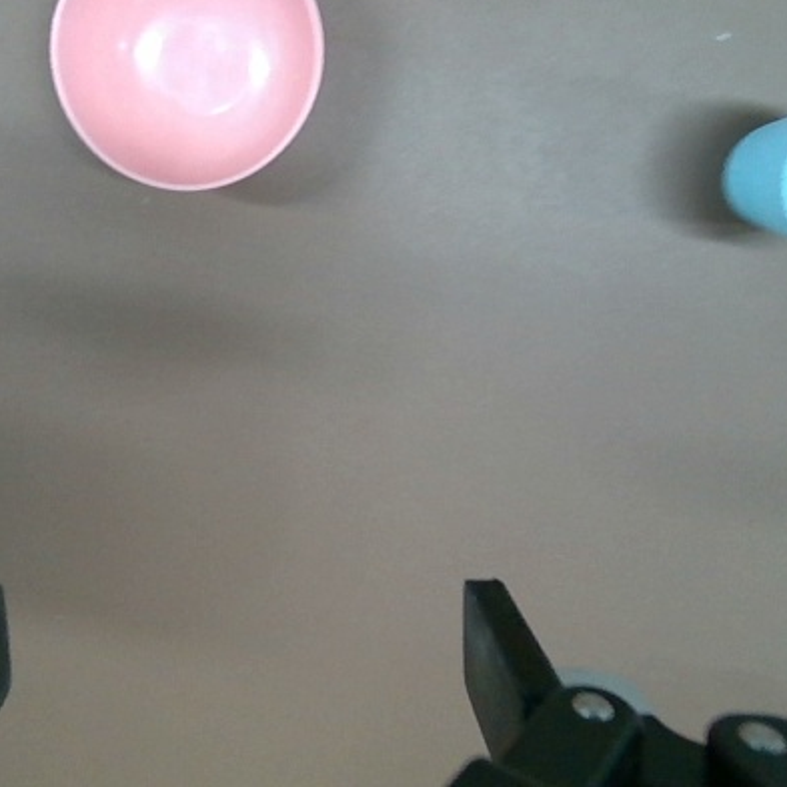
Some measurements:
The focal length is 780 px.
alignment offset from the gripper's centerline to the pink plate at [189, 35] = Left 1.6 inches, up 7.1 inches.
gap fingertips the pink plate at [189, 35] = 13.4 inches.
